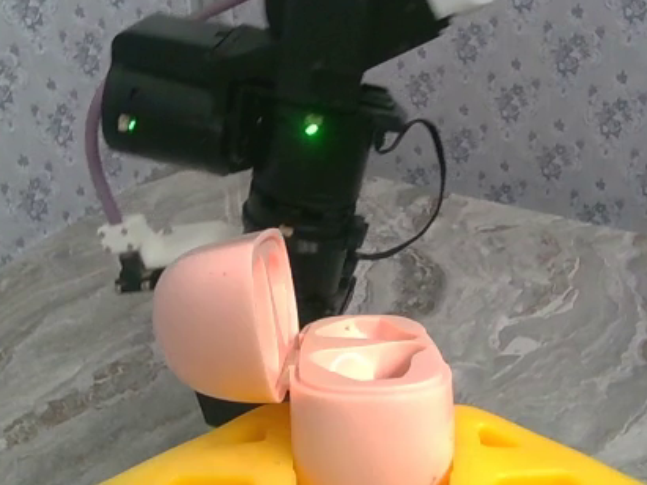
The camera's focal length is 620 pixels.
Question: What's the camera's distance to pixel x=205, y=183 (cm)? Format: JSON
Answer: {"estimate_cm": 78.4}

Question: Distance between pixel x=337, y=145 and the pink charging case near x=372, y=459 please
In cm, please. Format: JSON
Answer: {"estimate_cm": 19.8}

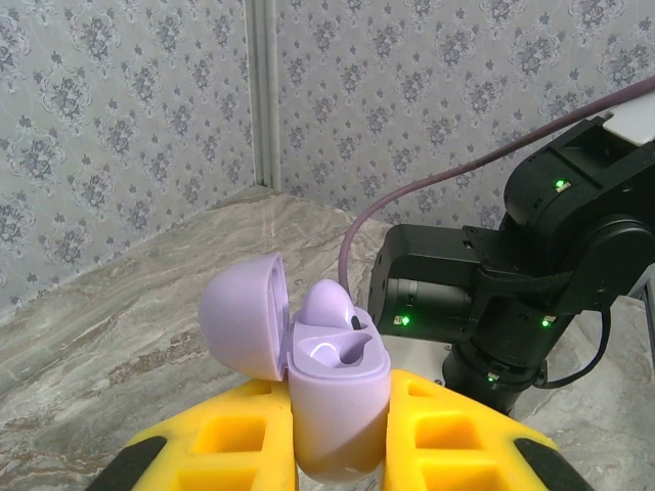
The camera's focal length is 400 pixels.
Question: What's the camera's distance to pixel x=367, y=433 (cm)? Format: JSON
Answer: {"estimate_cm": 7.2}

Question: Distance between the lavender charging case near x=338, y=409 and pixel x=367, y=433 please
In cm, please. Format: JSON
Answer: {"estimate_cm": 0.8}

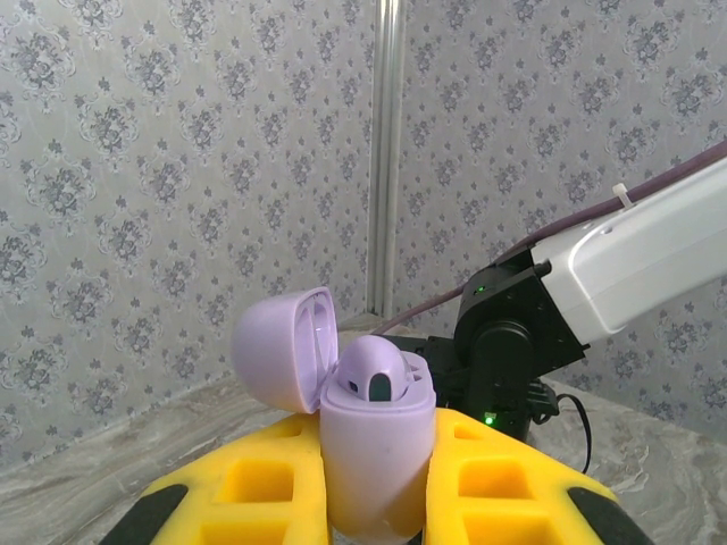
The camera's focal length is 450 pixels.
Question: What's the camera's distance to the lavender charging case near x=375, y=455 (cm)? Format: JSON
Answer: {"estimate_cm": 7.1}

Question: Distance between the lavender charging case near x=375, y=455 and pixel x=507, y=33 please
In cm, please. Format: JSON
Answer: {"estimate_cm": 79.5}

